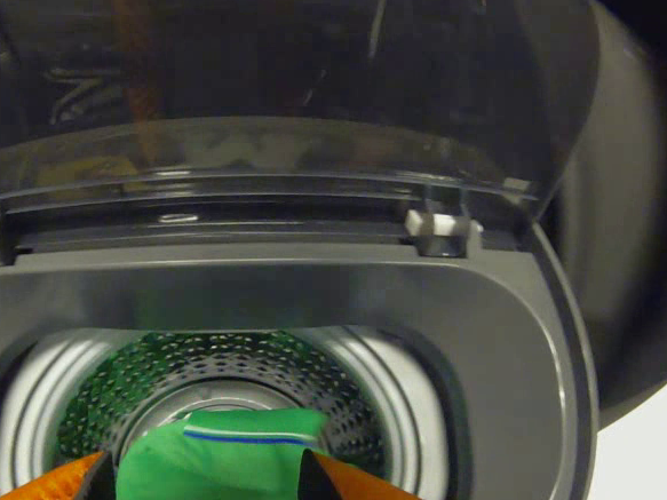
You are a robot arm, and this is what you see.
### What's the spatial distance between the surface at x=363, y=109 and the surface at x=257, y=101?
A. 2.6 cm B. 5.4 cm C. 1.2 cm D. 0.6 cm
B.

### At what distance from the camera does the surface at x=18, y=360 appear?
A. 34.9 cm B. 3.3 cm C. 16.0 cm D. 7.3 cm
C.

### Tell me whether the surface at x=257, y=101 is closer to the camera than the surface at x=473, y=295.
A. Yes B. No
A.

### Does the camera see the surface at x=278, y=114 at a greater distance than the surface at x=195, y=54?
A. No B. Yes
B.

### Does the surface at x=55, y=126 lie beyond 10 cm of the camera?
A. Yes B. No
A.

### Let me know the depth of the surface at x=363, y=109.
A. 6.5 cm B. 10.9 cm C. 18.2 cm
C.

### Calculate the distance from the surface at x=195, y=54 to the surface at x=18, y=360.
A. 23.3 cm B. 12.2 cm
A.

